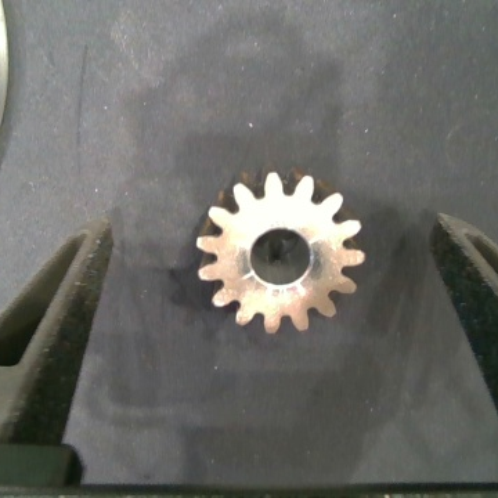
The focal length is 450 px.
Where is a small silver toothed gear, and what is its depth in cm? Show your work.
Pixel: (281, 212)
Endpoints: (274, 173), (286, 315)
Apparent size = √((286 - 274)² + (315 - 173)²) = 143 px
Real size ≈ 3.6 cm
Depth = focal length × real size / apparent size = 450 × 3.6 / 143 = 11.3 cm
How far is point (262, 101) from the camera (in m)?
0.125
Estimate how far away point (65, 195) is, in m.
0.135
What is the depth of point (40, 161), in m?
0.132
